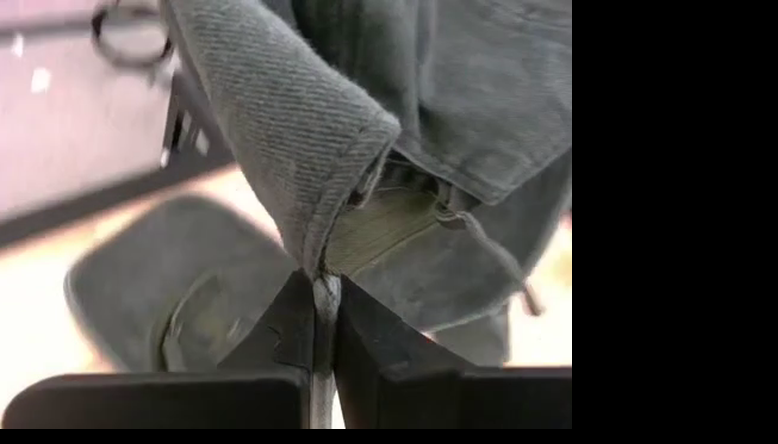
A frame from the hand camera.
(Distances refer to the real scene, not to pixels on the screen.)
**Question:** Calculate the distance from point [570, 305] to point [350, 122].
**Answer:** 587 millimetres

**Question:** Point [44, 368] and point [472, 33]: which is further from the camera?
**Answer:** point [44, 368]

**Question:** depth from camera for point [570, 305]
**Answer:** 519 millimetres

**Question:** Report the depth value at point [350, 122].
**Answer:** 83 millimetres

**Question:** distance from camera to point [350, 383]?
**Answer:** 76 millimetres

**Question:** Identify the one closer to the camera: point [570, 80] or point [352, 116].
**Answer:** point [352, 116]

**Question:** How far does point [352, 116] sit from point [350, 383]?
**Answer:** 55 millimetres

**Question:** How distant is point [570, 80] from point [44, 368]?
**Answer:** 356 millimetres

